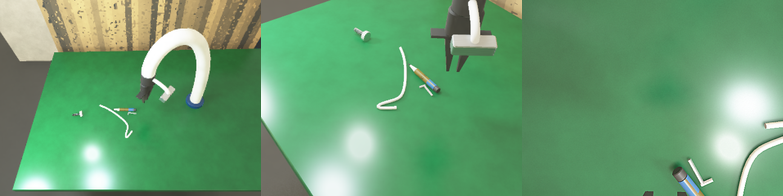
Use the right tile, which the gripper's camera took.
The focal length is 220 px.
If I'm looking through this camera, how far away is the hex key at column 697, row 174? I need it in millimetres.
roughly 266 millimetres
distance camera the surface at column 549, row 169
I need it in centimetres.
roughly 28.3 centimetres
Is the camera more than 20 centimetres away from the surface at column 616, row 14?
yes
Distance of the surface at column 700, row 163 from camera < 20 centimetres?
no
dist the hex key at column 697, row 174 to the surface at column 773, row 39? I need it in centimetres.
roughly 17.6 centimetres
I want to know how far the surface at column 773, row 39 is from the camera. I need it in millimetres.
roughly 230 millimetres
